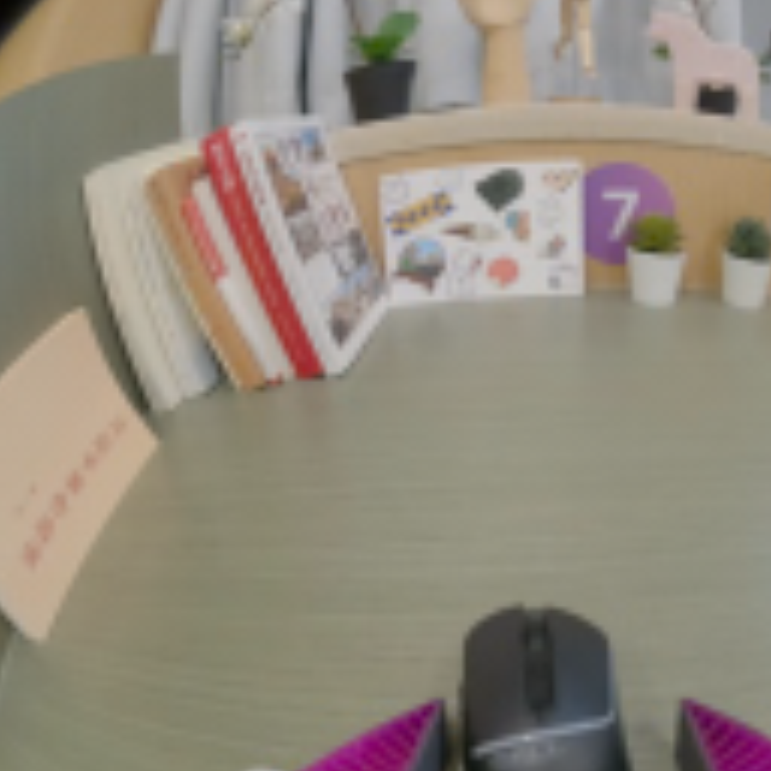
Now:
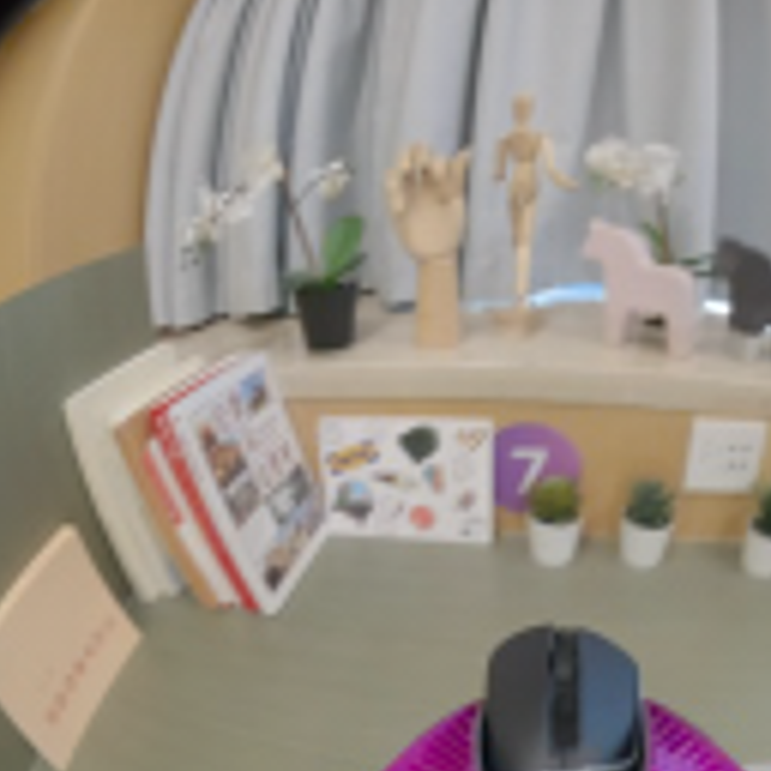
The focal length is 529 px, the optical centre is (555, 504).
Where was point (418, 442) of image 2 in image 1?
[498, 189]
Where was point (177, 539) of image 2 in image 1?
[218, 299]
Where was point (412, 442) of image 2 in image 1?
[491, 189]
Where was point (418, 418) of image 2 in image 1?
[498, 164]
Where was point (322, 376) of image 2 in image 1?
[383, 133]
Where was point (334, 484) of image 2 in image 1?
[397, 248]
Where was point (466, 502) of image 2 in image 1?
[555, 248]
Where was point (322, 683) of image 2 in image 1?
[425, 420]
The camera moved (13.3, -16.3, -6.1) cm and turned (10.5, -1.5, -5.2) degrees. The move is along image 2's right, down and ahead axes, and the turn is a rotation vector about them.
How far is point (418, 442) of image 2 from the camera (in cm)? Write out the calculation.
In image 1: (498, 189)
Lens distortion: too large to triangulate
Estimated depth ≈ 57.1 cm
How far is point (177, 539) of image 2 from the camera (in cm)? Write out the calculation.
In image 1: (218, 299)
Lens distortion: too large to triangulate
Estimated depth ≈ 44.1 cm
